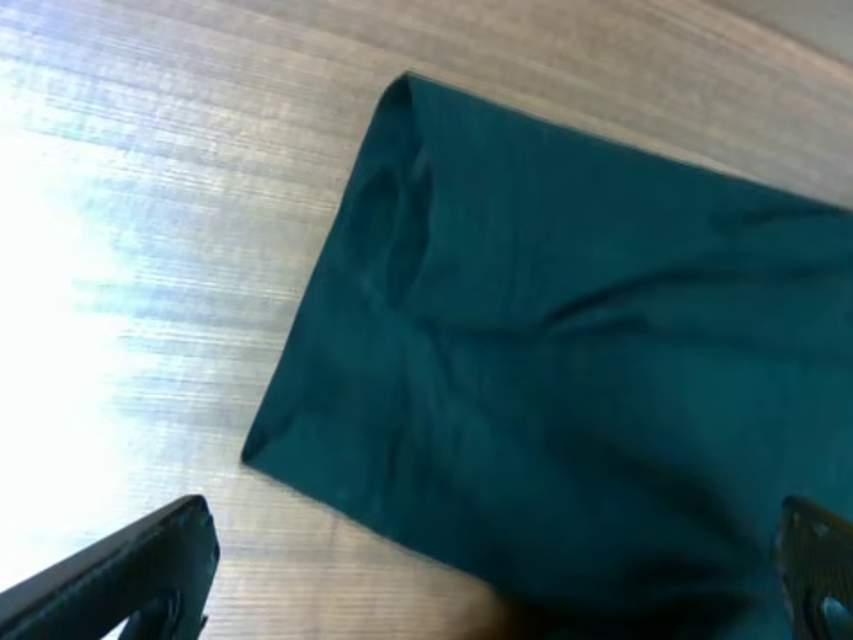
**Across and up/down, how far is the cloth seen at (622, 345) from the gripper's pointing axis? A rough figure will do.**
7 cm right, 7 cm down

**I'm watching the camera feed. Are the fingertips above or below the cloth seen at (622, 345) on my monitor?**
below

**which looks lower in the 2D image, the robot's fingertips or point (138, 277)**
the robot's fingertips

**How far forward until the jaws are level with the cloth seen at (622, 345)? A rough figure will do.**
20 cm

